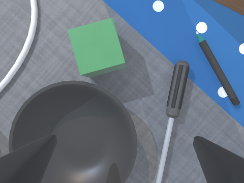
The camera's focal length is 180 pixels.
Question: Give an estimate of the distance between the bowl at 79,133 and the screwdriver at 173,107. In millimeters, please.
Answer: approximately 98 millimetres

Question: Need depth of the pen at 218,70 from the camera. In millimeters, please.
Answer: approximately 183 millimetres

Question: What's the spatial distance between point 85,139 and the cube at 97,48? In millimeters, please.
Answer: approximately 94 millimetres

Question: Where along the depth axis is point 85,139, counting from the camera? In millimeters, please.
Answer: approximately 190 millimetres

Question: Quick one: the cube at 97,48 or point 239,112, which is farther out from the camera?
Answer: point 239,112

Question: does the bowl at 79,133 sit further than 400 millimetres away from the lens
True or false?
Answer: false

